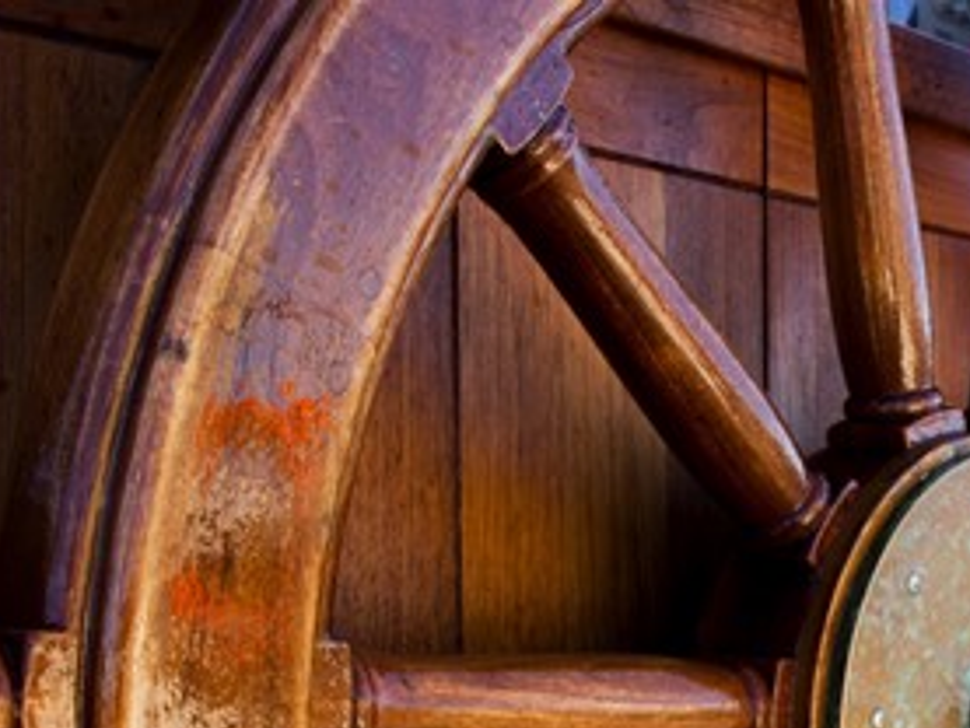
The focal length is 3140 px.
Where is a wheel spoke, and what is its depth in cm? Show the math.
Pixel: (653, 334)
Edge pixels: (516, 152), (803, 533)
Apparent span = sqrt((803 - 516)^2 + (533 - 152)^2) = 477 px
Real span: about 21.0 cm
Depth = focal length * real span / apparent span = 3140 * 21.0 / 477 = 138.2 cm
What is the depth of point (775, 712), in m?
1.417
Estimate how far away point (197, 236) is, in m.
1.179
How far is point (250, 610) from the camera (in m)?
1.191
